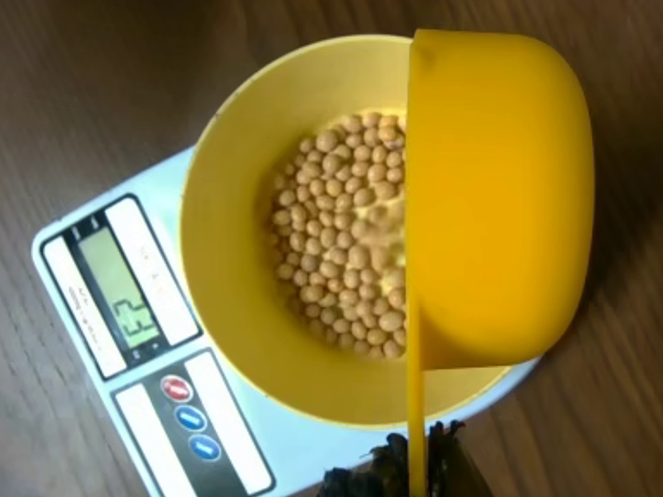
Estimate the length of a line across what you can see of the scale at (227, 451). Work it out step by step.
True span ≈ 15.1 cm
Edge pixels: (123, 184), (285, 496)
Apparent span = √((285 - 123)² + (496 - 184)²) = 352 px
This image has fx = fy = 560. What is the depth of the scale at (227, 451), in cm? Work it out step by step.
Depth = focal length · true span / apparent span = 560 · 15.1 / 352 = 24.0 cm
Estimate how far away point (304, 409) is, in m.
0.175
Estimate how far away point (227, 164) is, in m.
0.181
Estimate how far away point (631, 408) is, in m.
0.252
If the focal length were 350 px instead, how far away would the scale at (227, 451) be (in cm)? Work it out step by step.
Depth = focal length · true span / apparent span = 350 · 15.1 / 352 = 15.0 cm
